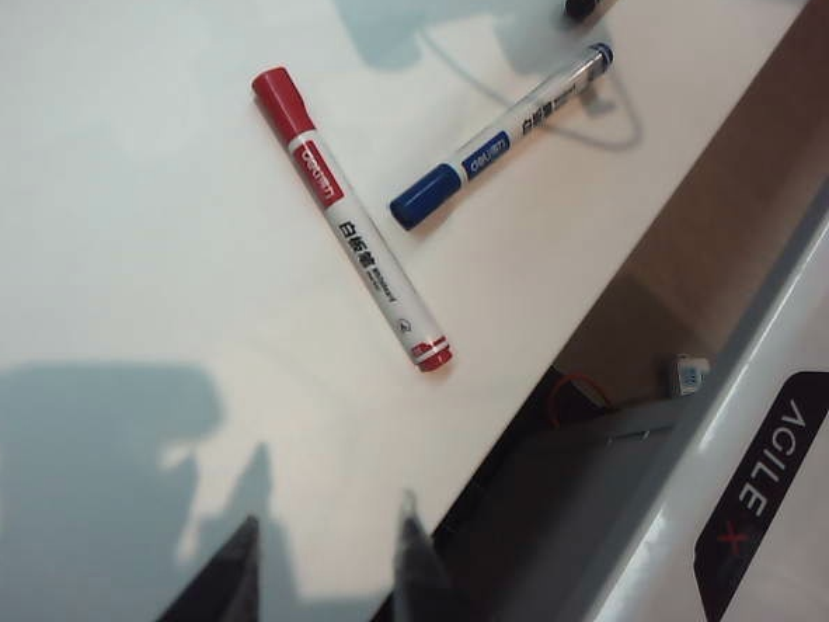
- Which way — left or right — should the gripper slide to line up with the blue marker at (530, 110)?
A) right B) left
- A)
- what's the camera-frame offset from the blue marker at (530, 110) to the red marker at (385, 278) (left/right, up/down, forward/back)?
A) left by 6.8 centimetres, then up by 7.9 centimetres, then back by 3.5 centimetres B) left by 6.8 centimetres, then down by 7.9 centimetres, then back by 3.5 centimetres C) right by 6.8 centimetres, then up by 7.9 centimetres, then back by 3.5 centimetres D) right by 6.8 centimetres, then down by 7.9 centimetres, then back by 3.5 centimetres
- B)
